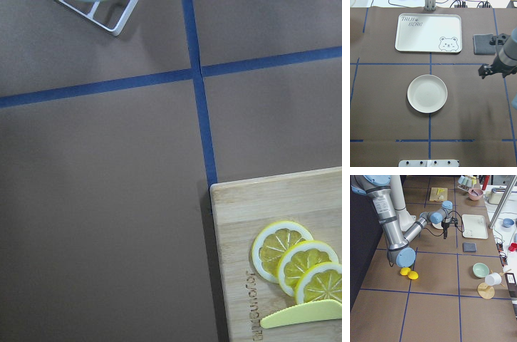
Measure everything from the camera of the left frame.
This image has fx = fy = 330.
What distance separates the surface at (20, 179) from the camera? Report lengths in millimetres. 328 mm
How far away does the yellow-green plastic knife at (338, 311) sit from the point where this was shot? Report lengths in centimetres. 29.9 cm
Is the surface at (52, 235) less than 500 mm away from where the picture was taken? yes
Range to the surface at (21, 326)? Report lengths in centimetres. 34.0 cm
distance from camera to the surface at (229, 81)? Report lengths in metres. 0.310 m
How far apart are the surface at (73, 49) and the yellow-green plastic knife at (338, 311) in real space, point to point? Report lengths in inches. 13.7 in
